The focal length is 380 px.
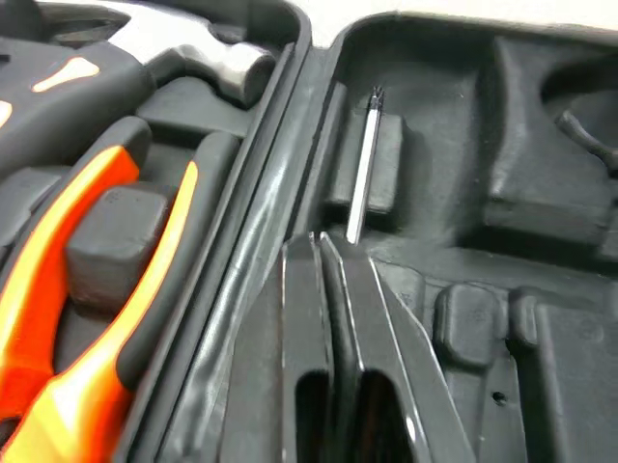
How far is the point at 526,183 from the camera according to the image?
0.389ft

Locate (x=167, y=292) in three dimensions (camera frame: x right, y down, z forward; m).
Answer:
(-0.038, 0.017, 0.101)

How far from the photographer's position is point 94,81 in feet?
0.488

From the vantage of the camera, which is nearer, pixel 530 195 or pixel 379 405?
pixel 379 405

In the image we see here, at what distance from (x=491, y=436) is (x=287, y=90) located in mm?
129

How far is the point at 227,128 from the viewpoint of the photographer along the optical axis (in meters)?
0.149

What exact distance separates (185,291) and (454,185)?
3.80 inches

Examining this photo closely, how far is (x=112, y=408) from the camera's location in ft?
0.288

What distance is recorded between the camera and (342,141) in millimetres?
141

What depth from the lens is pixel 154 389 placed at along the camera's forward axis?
8.6 cm

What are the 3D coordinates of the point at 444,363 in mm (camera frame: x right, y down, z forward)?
(36, 36, 101)

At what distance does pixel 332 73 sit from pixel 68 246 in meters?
0.106

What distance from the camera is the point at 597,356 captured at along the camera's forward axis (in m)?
0.093

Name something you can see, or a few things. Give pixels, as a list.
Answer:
- slim silver metal rod [364,164]

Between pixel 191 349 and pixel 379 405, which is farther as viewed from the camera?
pixel 191 349

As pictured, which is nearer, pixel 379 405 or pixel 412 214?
pixel 379 405

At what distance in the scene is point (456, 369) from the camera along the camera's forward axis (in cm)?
10.1

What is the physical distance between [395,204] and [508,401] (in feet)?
0.213
